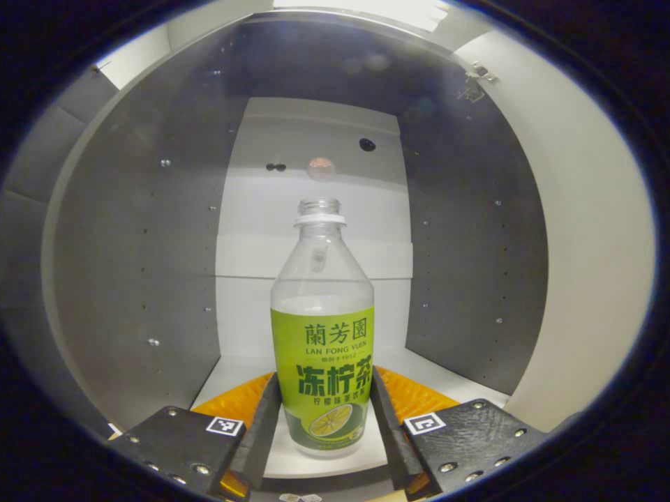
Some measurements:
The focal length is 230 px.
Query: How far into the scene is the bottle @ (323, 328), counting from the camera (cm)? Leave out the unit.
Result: 9.5
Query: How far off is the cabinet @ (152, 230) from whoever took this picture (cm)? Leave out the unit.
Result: 12.8
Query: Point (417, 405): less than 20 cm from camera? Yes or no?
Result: yes
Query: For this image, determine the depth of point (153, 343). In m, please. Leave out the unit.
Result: 0.115
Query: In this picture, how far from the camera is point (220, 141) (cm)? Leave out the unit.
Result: 26.5
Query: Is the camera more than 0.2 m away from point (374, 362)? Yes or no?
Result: yes
